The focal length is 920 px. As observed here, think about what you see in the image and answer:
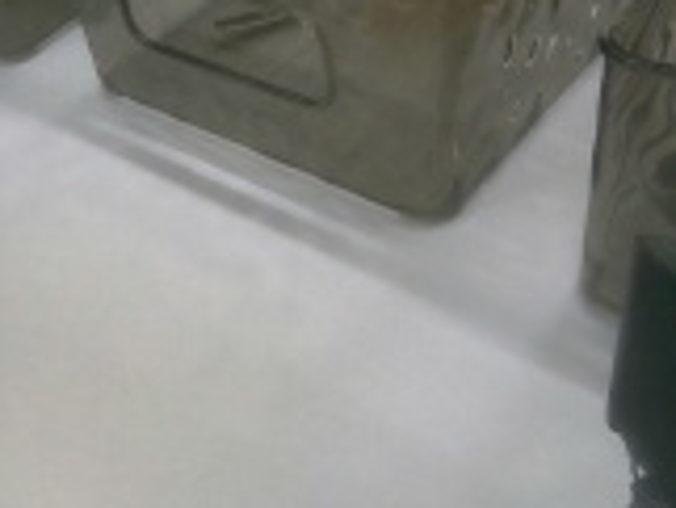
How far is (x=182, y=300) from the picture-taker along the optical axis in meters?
0.257

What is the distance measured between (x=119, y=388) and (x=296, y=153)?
9.3 cm

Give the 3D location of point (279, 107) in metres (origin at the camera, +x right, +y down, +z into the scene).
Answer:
(-0.018, -0.044, 0.274)

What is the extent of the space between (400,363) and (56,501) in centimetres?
9.2

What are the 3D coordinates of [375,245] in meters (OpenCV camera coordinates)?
(0.010, -0.003, 0.267)

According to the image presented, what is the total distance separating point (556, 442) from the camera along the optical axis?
219 mm

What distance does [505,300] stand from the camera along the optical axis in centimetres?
25.0

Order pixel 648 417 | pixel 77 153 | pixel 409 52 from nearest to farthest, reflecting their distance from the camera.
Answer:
pixel 648 417 < pixel 409 52 < pixel 77 153

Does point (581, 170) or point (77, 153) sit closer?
point (581, 170)

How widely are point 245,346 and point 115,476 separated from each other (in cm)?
4.9

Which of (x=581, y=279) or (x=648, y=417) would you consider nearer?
(x=648, y=417)

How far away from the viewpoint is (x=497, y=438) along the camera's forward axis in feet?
0.725

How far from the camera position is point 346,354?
0.789 feet

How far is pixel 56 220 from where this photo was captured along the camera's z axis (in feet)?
0.935

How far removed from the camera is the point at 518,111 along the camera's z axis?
27.9cm

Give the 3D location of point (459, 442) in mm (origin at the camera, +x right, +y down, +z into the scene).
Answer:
(28, 44, 221)

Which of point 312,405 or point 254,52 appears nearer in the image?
point 312,405

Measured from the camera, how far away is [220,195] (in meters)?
0.288

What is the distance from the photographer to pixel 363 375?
0.236m

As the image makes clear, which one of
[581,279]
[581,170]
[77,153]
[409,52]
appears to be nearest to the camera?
[409,52]

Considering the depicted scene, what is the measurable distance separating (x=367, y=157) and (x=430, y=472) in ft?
0.304

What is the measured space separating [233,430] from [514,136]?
0.415ft

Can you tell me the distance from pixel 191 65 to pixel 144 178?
0.041 m
